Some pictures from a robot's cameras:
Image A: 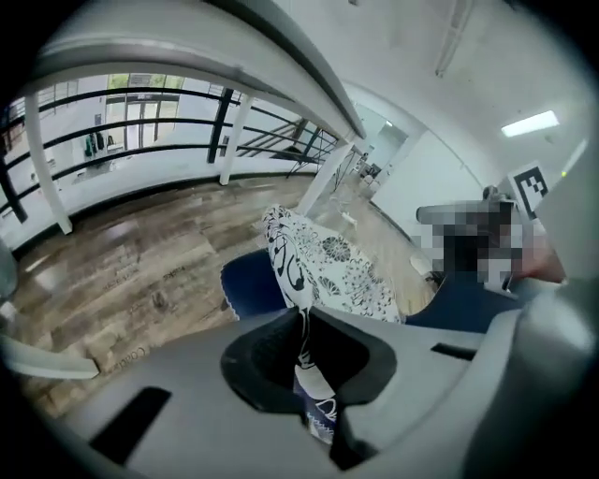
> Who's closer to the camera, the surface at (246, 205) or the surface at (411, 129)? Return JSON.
{"value": "surface at (246, 205)"}
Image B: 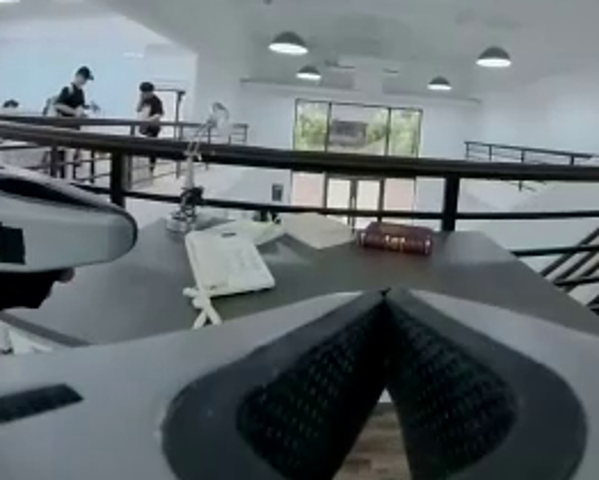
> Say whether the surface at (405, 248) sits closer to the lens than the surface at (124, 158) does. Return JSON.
{"value": true}
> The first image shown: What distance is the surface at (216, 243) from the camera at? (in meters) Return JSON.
{"value_m": 0.705}
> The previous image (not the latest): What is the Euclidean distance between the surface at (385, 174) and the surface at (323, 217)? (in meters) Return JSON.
{"value_m": 3.648}
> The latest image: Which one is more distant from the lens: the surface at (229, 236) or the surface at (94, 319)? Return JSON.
{"value": "surface at (229, 236)"}
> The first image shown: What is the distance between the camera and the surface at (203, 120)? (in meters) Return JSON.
{"value_m": 0.688}
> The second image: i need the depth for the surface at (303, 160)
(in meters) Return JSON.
{"value_m": 1.331}
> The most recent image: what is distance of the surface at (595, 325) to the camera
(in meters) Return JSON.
{"value_m": 0.582}
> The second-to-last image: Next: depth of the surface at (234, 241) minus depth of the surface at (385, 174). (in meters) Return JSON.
{"value_m": -2.970}
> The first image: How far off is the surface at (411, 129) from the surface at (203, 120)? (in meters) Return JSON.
{"value_m": 5.140}
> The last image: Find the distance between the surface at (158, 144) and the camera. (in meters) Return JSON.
{"value_m": 1.372}
